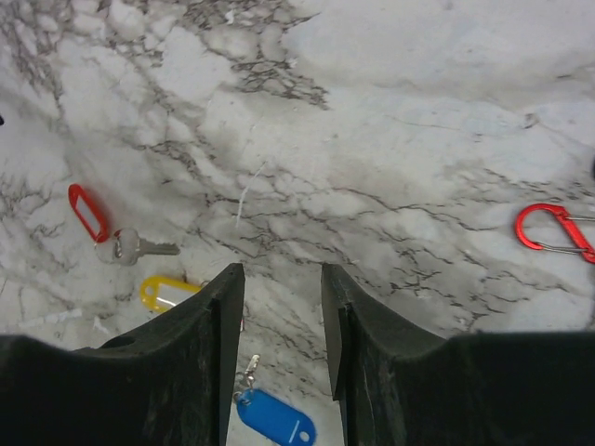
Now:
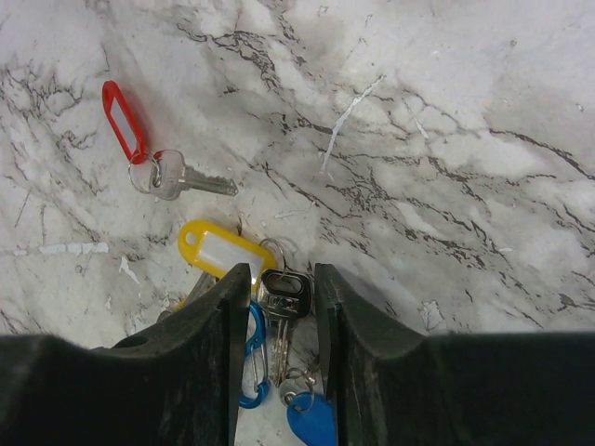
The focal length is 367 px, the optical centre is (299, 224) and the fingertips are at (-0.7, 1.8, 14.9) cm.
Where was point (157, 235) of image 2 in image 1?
[122, 294]
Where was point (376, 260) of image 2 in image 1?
[280, 283]
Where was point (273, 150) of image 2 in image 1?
[202, 219]
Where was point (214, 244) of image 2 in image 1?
[168, 292]
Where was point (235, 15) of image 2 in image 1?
[164, 130]
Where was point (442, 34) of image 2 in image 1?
[296, 134]
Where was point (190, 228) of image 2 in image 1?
[147, 283]
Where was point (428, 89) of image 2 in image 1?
[294, 167]
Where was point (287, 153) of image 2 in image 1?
[212, 220]
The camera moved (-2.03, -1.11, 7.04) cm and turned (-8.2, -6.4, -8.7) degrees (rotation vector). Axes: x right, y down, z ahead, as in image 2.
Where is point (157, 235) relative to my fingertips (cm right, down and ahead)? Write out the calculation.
Match in image 1: (122, 294)
Lens distortion: small
Corrected for the turn = (122, 294) rotated by (8.2, 6.4, 8.7) degrees = (168, 216)
Disparity in y = 216 - 235 = -19 px
Pixels from centre = 216 - 224 = -8 px
Depth = (focal length · move down - pixels from centre · move ahead) / disparity = (367 · (-1.11) - (-8) · 7.04) / (-19) = (-407.37 - (-56.32)) / (-19) = -351.05 / (-19) = 18.5 cm
Right of the camera = (x - centre x) · depth / focal length = (157 - 299) · 18.5 / 367 = -7.2 cm
Down from the camera = (y - centre y) · depth / focal length = (235 - 224) · 18.5 / 367 = 0.6 cm
Offset = (right, down, depth) - fingertips = (-7.2, 0.6, 18.5) - (-0.7, 1.8, 14.9) = (-6.5, -1.2, 3.6) cm
Is that point where the fingertips would close? no
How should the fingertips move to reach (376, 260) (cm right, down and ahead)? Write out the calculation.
Match in image 1: (280, 283)
Lens distortion: small
Corrected for the turn = (280, 283) rotated by (8.2, 6.4, 8.7) degrees = (316, 230)
Disparity in x = 316 - 376 = -60 px
Pixels from centre = 316 - 299 = 17 px
Depth = (focal length · move right - pixels from centre · move ahead) / disparity = (367 · (-2.03) - 17 · 7.04) / (-60) = (-745.01 - 119.68) / (-60) = -864.69 / (-60) = 14.4 cm
Right of the camera = (x - centre x) · depth / focal length = (376 - 299) · 14.4 / 367 = 3.0 cm
Down from the camera = (y - centre y) · depth / focal length = (260 - 224) · 14.4 / 367 = 1.4 cm
Offset = (right, down, depth) - fingertips = (3.0, 1.4, 14.4) - (-0.7, 1.8, 14.9) = (3.7, -0.4, -0.5) cm
Is that point where the fingertips would close? maybe
